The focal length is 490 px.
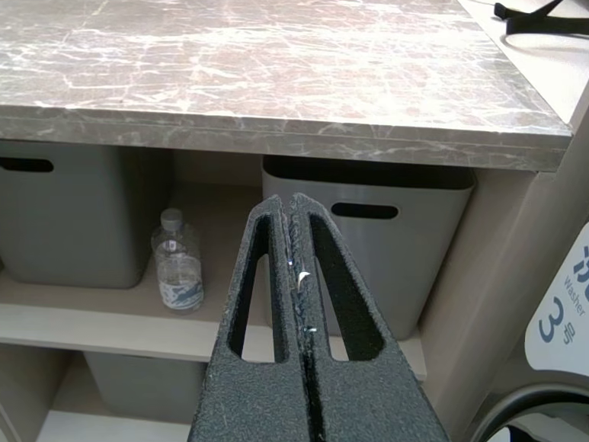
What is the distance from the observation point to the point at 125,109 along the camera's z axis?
1.371ft

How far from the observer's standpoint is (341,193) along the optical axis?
57.9 cm

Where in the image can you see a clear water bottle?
(177,264)

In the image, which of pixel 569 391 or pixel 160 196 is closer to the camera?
pixel 569 391

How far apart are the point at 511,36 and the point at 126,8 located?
0.520m

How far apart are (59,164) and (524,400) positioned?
0.603 m

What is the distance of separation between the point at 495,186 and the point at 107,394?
2.843ft

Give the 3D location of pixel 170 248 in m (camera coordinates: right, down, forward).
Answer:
(-0.187, 0.039, 0.701)

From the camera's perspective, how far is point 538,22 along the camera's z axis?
62.8 cm

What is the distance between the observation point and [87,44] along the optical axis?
541mm

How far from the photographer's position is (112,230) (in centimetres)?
71.2

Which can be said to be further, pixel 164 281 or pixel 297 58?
pixel 164 281

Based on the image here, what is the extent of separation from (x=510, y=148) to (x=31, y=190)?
603 mm

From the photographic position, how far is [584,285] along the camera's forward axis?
380 mm

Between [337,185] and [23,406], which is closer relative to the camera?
[337,185]

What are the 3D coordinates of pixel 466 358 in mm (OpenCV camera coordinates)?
(213, 173, 626)

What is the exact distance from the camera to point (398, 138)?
16.94 inches

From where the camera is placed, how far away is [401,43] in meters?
0.597
